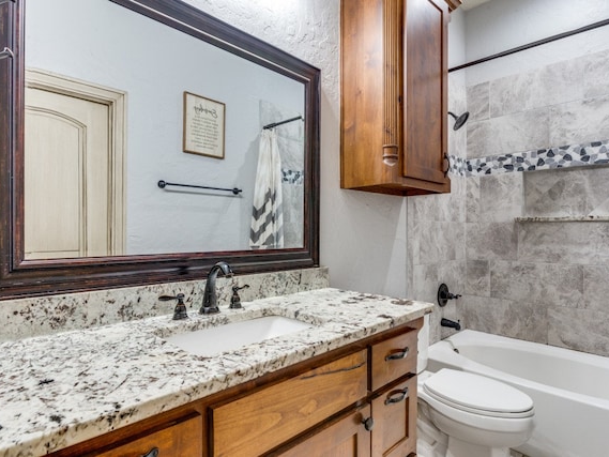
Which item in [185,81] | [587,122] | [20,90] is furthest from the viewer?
[587,122]

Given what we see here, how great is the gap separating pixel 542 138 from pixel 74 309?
269 cm

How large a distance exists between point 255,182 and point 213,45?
503 mm

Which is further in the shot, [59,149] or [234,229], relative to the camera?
[234,229]

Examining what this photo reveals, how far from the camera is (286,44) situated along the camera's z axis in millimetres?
1501

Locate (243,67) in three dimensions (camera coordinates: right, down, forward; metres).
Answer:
(-0.23, -0.61, 1.36)

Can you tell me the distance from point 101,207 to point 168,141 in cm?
30

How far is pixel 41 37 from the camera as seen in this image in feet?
3.01

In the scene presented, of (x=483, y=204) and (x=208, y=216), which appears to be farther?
(x=483, y=204)

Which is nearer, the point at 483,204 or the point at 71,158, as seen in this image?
the point at 71,158

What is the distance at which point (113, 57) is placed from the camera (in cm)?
104

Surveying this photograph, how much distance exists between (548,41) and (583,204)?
1.01 metres

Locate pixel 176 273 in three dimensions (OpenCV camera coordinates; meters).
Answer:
(-0.41, 0.14, 1.15)

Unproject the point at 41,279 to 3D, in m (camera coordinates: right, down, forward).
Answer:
(-0.66, 0.13, 0.90)

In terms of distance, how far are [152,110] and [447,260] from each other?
2.12 meters

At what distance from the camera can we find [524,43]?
94.9 inches

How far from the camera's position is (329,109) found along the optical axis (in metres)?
1.66

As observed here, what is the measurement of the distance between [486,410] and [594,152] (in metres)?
1.71

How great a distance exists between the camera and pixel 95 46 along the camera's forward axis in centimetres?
100

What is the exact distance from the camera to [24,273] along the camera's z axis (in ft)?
2.88

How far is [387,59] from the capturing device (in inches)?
59.5

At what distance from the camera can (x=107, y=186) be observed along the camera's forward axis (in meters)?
1.02

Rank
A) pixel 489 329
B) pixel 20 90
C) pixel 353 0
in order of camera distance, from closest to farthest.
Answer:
pixel 20 90, pixel 353 0, pixel 489 329
